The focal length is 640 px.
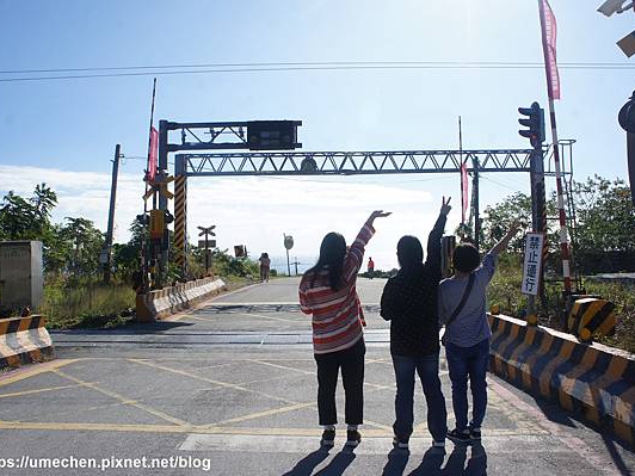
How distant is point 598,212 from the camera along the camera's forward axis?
36849mm

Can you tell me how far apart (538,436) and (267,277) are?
32455mm

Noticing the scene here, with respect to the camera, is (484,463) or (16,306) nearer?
(484,463)

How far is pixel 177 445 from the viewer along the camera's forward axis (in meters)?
5.48

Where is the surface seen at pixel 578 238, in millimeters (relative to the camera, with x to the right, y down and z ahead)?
(13098, 0, 32184)

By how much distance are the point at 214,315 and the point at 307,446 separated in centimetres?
1176

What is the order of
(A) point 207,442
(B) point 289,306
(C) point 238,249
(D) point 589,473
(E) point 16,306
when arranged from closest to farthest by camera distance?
(D) point 589,473, (A) point 207,442, (E) point 16,306, (B) point 289,306, (C) point 238,249

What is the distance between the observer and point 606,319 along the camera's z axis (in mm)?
7639

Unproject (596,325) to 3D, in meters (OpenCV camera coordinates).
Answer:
(3.31, 1.03, 7.60)

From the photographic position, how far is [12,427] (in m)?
6.04

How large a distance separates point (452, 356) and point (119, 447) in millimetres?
2906

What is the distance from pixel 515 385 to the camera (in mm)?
7806

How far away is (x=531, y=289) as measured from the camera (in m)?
8.69

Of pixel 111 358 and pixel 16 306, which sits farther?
pixel 16 306

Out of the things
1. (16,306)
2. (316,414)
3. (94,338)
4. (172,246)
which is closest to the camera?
(316,414)

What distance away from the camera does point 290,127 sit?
25.2m

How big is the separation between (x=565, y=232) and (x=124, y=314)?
10854 millimetres

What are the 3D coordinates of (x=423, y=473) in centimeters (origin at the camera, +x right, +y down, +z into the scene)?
(80, 177, 484)

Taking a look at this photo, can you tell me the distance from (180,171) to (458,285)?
2654cm

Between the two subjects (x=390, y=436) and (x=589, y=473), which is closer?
(x=589, y=473)

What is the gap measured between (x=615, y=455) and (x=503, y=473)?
1.02 m

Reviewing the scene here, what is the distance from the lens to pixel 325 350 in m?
5.39

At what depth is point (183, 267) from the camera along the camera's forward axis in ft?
72.0
